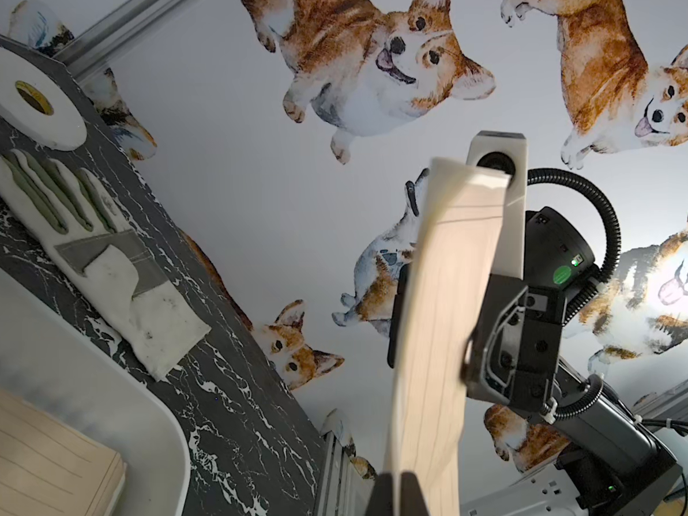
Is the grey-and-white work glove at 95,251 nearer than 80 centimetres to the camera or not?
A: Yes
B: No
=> A
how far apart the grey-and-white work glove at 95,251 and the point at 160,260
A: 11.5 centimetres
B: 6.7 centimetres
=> A
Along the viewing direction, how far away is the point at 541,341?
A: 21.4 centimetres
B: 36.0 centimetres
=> A
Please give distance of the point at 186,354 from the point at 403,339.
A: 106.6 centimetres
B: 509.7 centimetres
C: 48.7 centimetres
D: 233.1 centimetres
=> C
